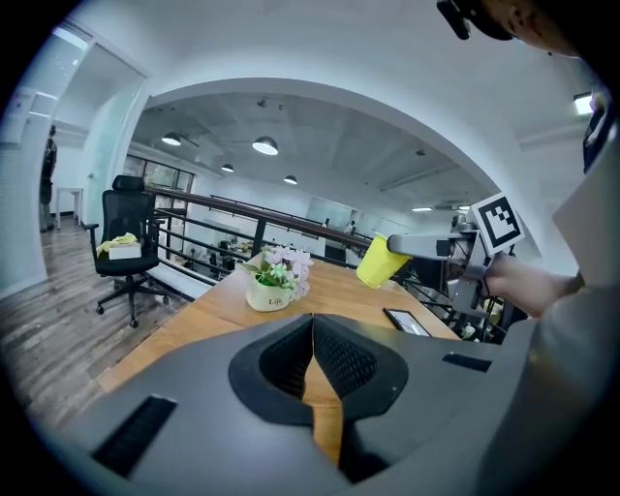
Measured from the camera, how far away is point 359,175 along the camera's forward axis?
17.796ft

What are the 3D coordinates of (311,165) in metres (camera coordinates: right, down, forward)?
(0.000, -3.155, 5.390)

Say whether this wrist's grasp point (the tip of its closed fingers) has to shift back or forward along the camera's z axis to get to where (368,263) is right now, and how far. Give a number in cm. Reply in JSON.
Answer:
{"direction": "forward", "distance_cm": 12.2}

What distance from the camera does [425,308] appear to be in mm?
677

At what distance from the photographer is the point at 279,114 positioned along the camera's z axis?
2.982 meters

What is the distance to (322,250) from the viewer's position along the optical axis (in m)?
4.927

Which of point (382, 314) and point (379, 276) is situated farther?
point (382, 314)

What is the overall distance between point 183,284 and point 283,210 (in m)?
5.117

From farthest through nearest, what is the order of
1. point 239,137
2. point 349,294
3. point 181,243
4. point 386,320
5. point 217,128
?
1. point 181,243
2. point 239,137
3. point 217,128
4. point 349,294
5. point 386,320

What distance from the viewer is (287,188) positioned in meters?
5.733

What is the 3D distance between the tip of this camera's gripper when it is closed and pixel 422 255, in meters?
0.150

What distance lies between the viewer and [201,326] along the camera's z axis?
24.5cm

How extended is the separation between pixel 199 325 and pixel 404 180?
6171 millimetres

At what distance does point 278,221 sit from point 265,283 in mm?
788

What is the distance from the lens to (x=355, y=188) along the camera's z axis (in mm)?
5596

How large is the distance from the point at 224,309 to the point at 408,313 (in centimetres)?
72.4

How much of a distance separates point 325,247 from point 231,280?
4764 millimetres

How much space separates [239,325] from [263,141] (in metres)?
3.028

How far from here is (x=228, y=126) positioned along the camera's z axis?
3487 mm

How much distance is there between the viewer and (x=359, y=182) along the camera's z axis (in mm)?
5513

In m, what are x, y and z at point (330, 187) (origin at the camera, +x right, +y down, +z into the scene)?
(0.781, -2.306, 5.648)

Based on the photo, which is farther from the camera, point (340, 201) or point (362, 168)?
point (340, 201)

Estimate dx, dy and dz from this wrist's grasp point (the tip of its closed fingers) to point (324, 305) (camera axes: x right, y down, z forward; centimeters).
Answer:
(3.6, 16.2, 37.9)

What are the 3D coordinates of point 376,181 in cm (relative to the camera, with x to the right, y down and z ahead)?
(265.3, -257.6, 543.2)

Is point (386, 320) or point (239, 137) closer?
point (386, 320)

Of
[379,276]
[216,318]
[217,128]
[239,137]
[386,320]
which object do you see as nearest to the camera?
[379,276]

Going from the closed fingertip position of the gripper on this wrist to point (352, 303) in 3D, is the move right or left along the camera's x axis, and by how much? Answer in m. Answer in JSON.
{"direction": "right", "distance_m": 0.156}
